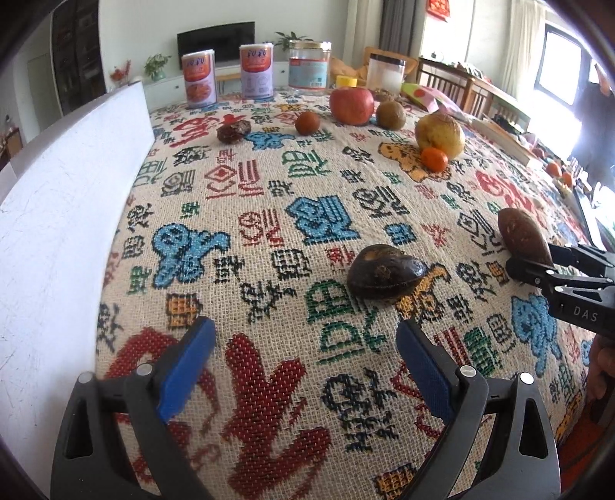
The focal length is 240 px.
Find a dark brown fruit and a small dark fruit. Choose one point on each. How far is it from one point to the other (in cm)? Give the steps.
Dark brown fruit: at (386, 275), depth ≈ 11.4 cm
Small dark fruit: at (233, 131), depth ≈ 22.8 cm
Offset across the image ≈ 18.8 cm
Depth offset = 22.8 − 11.4 = 11.4 cm
Total distance = √(offset across the image² + depth offset²) = √(18.8² + 11.4²) = 22.0 cm
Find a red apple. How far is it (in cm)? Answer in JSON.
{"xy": [351, 104], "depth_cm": 27.2}
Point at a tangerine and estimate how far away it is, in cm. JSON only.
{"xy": [434, 159], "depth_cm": 22.2}
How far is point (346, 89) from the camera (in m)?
0.271
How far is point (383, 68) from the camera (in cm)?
38.5
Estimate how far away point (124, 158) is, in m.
0.173
